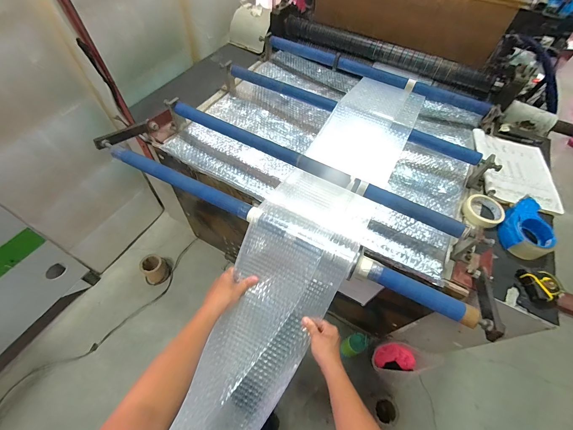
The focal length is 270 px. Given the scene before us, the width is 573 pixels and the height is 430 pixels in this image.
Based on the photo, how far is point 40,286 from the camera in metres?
1.07

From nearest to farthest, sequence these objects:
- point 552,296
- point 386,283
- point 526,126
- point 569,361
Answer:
point 386,283 < point 552,296 < point 526,126 < point 569,361

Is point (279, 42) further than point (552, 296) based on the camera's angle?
Yes

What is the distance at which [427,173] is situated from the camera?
0.78 metres

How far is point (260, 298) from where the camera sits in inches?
22.65

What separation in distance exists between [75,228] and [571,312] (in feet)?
8.15

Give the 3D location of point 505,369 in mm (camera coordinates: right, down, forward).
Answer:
(1040, 732, 1259)

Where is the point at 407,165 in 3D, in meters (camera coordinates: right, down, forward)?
(0.366, -0.151, 0.803)

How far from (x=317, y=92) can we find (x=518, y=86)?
0.65 meters

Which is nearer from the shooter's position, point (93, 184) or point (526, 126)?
point (526, 126)

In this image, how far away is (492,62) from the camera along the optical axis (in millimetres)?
952

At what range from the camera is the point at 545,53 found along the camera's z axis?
868 mm

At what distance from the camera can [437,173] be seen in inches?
30.98

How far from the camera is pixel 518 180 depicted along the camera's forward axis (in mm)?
806

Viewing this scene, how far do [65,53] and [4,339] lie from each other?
109.2cm

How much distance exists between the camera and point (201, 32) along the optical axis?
1.13 metres

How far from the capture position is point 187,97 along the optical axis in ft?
3.12

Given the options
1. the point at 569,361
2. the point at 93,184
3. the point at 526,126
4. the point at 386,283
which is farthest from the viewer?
the point at 569,361

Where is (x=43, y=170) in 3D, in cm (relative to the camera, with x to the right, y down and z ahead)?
(-82.2, -15.0, 89.7)

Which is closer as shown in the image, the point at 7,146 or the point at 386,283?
the point at 386,283

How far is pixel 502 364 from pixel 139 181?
6.359ft

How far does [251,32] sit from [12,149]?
96.0cm

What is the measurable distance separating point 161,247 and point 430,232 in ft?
4.17
